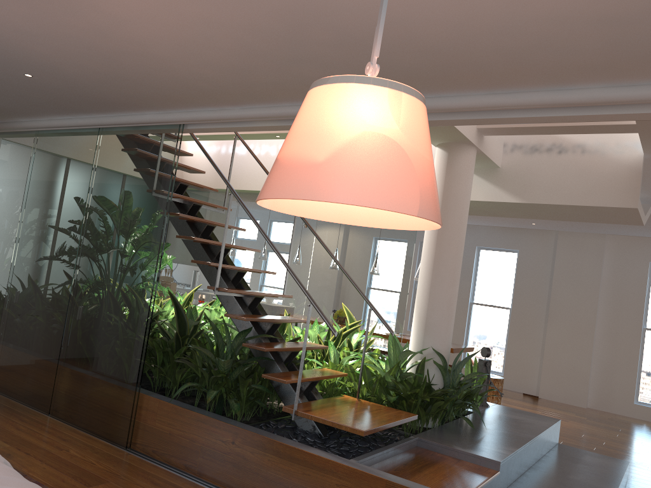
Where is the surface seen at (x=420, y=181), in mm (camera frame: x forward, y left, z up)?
(969, -163, 108)

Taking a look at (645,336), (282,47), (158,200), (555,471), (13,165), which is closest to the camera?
(282,47)

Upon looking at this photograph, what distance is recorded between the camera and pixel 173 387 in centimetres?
398

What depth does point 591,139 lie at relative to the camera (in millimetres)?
4707

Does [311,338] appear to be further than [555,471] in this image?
Yes

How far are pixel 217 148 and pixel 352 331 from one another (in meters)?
3.23

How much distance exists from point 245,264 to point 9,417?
3.08 m

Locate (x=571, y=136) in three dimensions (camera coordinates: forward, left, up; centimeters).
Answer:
(479, -209, 92)

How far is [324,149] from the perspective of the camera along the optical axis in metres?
0.95

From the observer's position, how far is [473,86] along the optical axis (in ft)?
8.73

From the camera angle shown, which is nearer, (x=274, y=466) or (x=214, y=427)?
(x=274, y=466)

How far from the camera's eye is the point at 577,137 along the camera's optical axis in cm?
477

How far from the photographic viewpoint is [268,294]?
4250 mm

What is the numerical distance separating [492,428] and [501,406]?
1.15 meters

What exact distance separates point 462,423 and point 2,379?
3.84 metres

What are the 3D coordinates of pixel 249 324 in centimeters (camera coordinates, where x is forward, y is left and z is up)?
(405, 55, -58)

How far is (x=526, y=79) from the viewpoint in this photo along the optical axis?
2490 millimetres

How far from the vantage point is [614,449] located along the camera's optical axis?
6.07 meters

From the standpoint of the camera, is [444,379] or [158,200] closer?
[158,200]

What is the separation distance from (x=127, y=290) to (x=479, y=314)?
716 cm

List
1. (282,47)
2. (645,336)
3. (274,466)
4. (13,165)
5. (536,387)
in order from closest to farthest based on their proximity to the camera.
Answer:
(282,47) → (274,466) → (13,165) → (645,336) → (536,387)

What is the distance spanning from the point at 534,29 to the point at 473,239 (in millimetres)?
8205

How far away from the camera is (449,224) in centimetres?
443
